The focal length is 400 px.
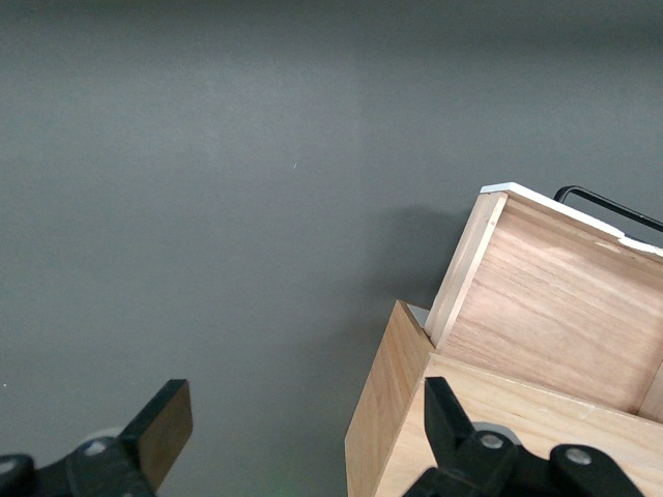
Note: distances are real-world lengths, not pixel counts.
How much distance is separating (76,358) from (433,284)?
579 mm

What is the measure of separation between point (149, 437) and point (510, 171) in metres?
0.592

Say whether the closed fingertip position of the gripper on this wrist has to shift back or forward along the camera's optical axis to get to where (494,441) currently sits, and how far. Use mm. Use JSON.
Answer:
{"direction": "back", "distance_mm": 60}

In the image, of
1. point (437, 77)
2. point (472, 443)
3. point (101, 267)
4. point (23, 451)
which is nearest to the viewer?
point (472, 443)

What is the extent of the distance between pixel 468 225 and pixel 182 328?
1.485 ft

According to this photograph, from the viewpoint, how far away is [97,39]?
54.9cm

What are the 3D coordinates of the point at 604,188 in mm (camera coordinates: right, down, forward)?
(404, -96, 596)

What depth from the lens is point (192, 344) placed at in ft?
2.079

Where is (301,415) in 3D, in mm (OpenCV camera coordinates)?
(-54, 268, 659)

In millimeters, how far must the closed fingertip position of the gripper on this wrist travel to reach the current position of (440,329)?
317

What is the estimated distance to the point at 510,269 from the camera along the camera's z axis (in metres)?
0.503

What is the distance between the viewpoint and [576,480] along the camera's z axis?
0.293 feet

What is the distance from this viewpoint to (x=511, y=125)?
57.7 cm

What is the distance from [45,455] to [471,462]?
821mm

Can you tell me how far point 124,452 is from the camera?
0.107m

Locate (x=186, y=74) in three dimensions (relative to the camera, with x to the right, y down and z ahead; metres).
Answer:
(-0.207, -0.251, 0.558)

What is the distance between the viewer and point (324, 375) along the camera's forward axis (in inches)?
25.42

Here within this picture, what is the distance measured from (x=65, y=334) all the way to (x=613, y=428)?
29.72 inches

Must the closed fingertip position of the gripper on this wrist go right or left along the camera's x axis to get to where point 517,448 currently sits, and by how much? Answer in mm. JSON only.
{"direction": "right", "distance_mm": 59}

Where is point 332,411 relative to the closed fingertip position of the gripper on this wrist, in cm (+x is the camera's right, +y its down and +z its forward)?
(0.6, 19.9, 49.4)

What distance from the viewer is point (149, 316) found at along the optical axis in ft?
2.049

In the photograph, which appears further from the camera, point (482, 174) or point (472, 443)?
point (482, 174)

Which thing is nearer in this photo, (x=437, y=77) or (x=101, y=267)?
(x=437, y=77)

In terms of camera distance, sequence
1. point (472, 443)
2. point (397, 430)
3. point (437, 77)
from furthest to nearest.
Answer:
point (437, 77), point (397, 430), point (472, 443)

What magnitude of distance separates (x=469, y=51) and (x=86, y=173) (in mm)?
577

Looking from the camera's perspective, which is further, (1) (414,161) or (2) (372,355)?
(2) (372,355)

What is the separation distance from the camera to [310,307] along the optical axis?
2.047 ft
